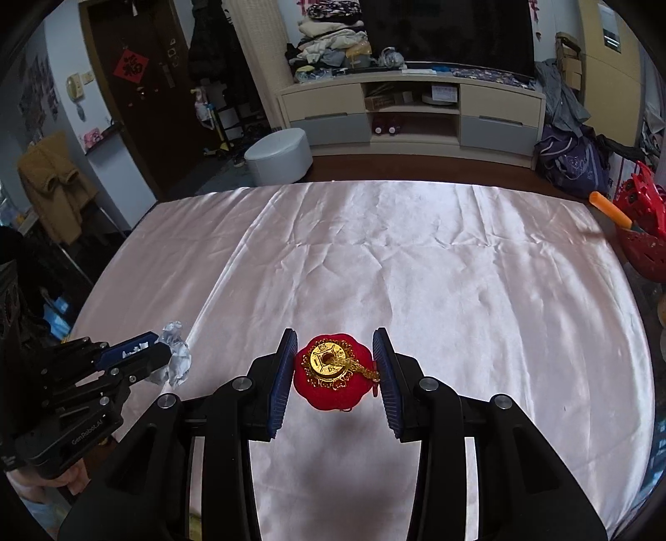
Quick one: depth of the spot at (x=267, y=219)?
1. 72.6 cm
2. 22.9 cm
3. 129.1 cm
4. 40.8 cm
4
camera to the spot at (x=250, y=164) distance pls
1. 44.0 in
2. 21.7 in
1
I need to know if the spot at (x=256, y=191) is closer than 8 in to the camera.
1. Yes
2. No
2
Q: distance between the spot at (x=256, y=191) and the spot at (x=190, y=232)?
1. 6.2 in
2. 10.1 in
1
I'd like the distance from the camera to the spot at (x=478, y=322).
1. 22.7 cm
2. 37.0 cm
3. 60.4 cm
1
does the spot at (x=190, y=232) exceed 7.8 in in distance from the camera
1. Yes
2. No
1
